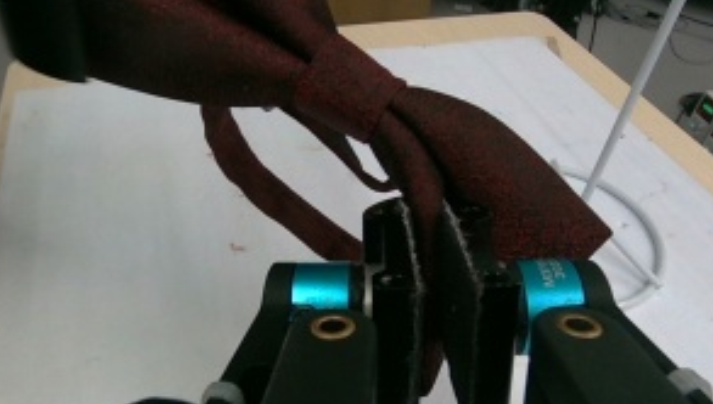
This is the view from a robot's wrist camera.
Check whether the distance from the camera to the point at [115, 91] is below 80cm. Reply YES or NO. YES
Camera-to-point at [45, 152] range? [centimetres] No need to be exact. 40cm
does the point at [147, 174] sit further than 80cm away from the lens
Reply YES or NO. NO
